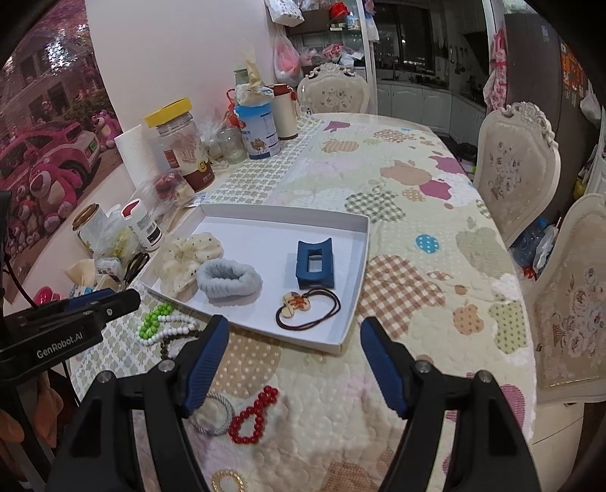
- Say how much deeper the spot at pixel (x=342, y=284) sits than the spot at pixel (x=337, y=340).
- 49 millimeters
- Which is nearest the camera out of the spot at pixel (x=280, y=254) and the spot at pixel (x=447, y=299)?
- The spot at pixel (x=447, y=299)
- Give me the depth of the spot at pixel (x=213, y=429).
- 198 millimeters
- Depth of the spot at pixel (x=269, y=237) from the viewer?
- 387 millimeters
